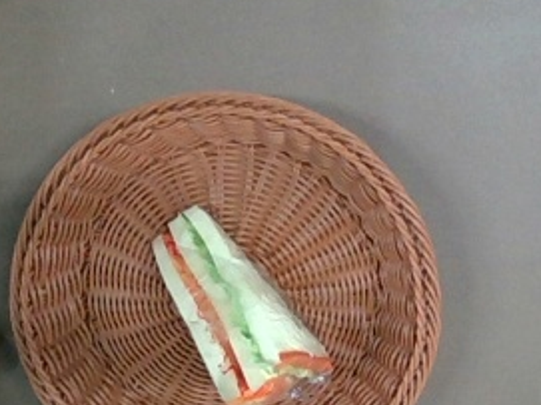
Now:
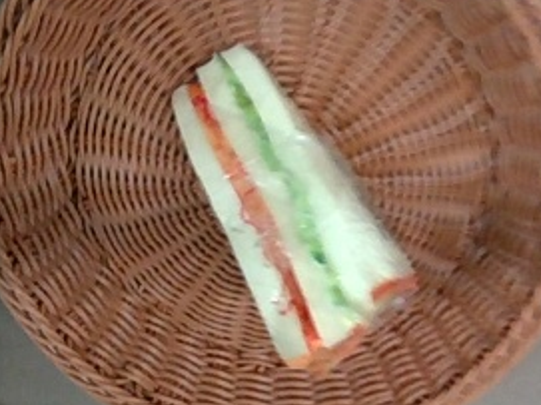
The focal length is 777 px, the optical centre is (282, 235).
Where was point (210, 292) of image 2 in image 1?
[186, 384]
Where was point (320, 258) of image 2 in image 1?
[247, 335]
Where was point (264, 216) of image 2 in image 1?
[211, 312]
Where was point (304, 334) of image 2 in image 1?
[238, 385]
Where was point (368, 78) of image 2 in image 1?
[283, 223]
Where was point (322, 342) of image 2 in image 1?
[250, 389]
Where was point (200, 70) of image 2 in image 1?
[170, 224]
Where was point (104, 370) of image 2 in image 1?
out of view
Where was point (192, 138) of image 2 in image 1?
[165, 268]
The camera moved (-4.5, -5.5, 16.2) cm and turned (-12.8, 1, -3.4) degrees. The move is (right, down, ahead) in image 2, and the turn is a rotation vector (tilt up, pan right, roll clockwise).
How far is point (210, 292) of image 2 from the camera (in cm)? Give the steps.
In image 1: (186, 384)
Lens distortion: small
Without the rotation = (186, 384) rotated by (12.8, -1, 3.4) degrees = (170, 203)
Parallax in y = 203 − 292 = -89 px
Pixels from centre = 203 − 235 = -32 px
Depth = (focal length × move down − pixels from centre × move ahead) ÷ parallax = (777 × (-5.5) − (-32) × 16.2) ÷ (-89) = (-4273.5 − (-518.4)) ÷ (-89) = -3755.1 ÷ (-89) = 42.2 cm
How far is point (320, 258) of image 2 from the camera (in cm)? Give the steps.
In image 1: (247, 335)
Lens distortion: small
Without the rotation = (247, 335) rotated by (12.8, -1, 3.4) degrees = (233, 158)
Parallax in y = 158 − 258 = -100 px
Pixels from centre = 158 − 235 = -77 px
Depth = (focal length × move down − pixels from centre × move ahead) ÷ parallax = (777 × (-5.5) − (-77) × 16.2) ÷ (-100) = (-4273.5 − (-1247.4)) ÷ (-100) = -3026.1 ÷ (-100) = 30.3 cm
